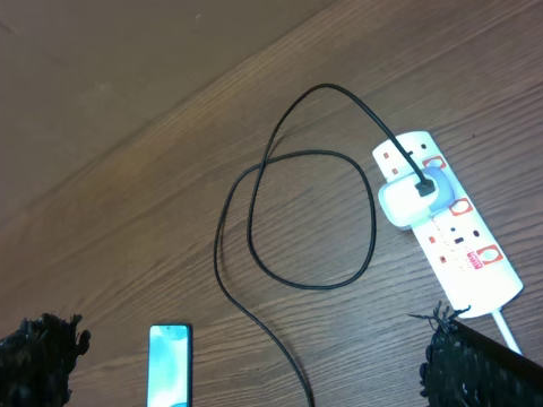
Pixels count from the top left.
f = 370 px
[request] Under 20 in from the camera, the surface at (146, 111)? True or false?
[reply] false
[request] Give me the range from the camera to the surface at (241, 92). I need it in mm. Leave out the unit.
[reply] 590
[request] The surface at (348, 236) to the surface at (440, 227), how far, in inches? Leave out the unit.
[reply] 4.2
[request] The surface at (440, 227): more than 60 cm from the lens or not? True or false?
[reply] false
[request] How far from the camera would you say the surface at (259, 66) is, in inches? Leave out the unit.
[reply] 23.1
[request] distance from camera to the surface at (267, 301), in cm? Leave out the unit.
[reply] 48.3
